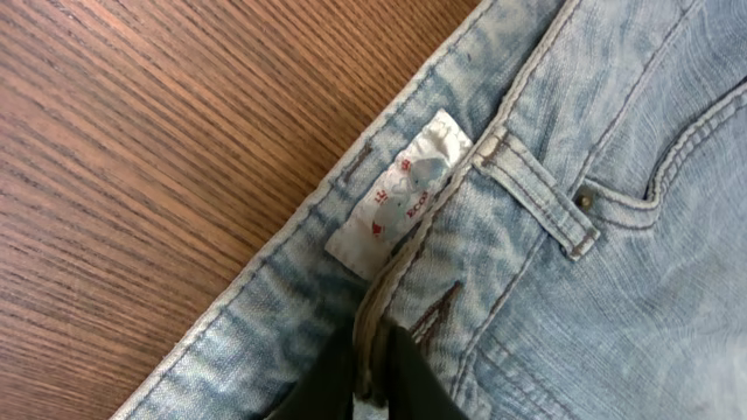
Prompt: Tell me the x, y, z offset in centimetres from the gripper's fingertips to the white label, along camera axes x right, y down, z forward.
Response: (0.6, -3.4, 2.2)

